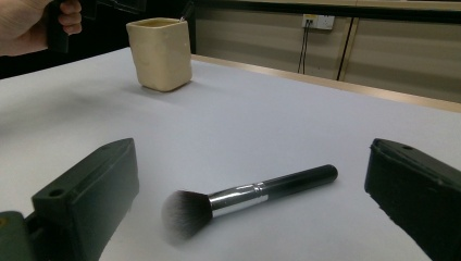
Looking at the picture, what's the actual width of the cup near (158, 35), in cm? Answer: About 9.7 centimeters
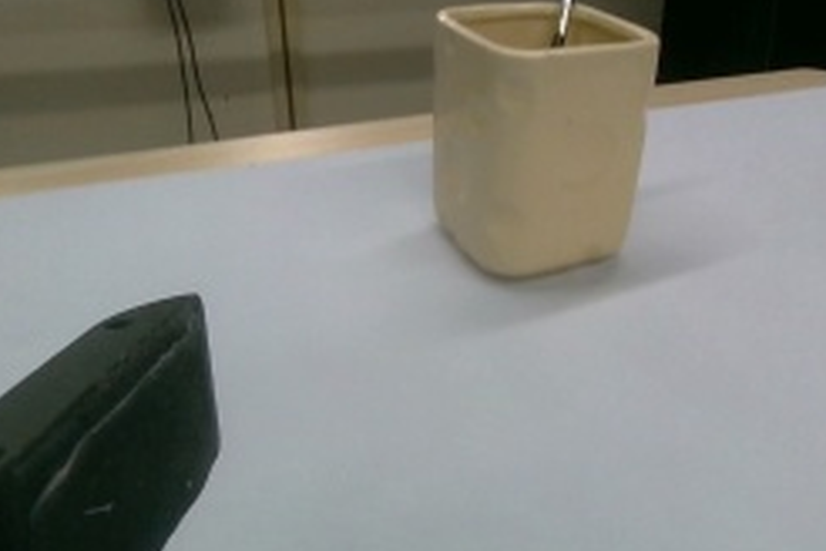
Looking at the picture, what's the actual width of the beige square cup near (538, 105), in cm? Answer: About 9.6 centimeters
